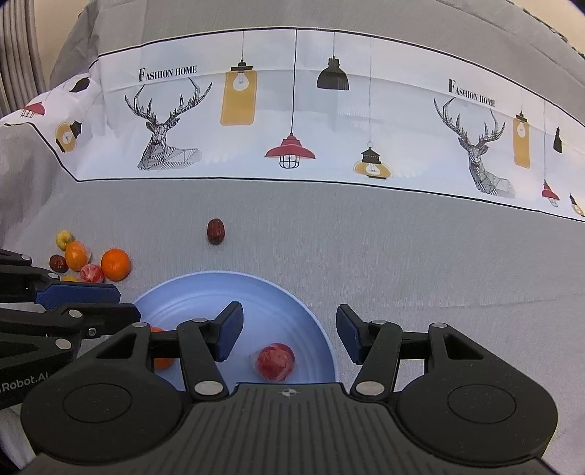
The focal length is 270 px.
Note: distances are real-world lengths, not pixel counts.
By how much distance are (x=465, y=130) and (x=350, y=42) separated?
0.283 meters

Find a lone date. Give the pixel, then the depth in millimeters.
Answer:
[216, 231], 310 millimeters

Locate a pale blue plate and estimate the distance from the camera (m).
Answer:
[286, 323], 0.236 m

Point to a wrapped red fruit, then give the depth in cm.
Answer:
(275, 361), 19.6 cm

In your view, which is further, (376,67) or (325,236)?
(376,67)

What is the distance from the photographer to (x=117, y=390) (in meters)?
0.045

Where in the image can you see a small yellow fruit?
(64, 238)

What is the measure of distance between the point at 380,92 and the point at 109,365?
1.724ft

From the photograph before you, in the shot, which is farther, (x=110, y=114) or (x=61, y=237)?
(x=110, y=114)

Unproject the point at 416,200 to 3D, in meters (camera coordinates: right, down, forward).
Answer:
(0.192, -0.068, 0.383)

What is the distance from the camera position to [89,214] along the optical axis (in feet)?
1.126

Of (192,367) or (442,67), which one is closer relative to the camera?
(192,367)

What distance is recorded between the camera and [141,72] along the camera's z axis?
41.6 cm

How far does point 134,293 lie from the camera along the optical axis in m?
0.259

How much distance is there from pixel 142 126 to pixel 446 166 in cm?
60.0

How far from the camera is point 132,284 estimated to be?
0.268 meters

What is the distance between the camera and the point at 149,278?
275mm

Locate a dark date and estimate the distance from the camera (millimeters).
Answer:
[58,263], 257 millimeters

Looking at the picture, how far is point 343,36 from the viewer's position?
389 millimetres

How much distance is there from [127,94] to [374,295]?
0.587 m

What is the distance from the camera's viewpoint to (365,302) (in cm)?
26.4

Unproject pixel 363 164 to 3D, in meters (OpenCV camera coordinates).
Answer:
(0.122, -0.134, 0.432)
